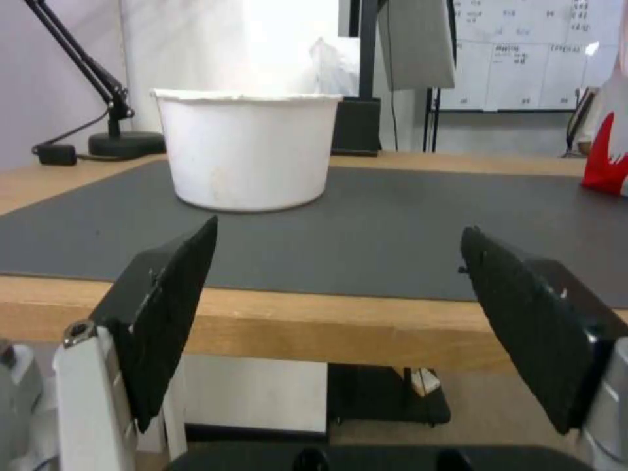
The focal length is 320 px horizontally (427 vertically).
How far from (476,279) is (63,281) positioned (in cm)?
26.2

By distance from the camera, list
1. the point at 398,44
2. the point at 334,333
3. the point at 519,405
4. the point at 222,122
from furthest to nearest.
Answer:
the point at 398,44 > the point at 519,405 > the point at 222,122 > the point at 334,333

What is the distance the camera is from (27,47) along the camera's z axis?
0.75m

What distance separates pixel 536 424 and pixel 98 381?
149.5cm

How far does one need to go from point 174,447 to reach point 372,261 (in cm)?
101.0

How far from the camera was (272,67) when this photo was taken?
30.78 inches

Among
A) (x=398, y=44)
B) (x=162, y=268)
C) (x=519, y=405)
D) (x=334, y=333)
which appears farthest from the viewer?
(x=398, y=44)

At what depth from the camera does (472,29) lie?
2.49m

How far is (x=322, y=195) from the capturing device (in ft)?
1.34

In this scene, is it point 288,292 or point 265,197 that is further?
point 265,197

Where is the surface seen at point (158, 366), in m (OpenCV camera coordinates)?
(-0.043, 0.028, 0.087)

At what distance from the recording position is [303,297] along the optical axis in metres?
0.22

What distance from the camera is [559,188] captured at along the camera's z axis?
47.5 cm

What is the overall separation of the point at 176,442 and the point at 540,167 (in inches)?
44.61

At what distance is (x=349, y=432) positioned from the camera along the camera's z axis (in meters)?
1.13

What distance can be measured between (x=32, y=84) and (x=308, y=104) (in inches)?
33.14

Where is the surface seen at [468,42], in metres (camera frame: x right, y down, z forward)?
(1.240, -1.155, 2.522)

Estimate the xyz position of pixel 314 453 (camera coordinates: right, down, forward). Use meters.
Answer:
(0.000, 0.027, 0.053)

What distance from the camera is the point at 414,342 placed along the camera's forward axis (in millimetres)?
196

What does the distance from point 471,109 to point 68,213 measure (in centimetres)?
289.4

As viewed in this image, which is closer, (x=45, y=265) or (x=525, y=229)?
(x=45, y=265)

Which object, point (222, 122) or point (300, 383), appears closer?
point (222, 122)

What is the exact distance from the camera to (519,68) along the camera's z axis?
255.6 centimetres
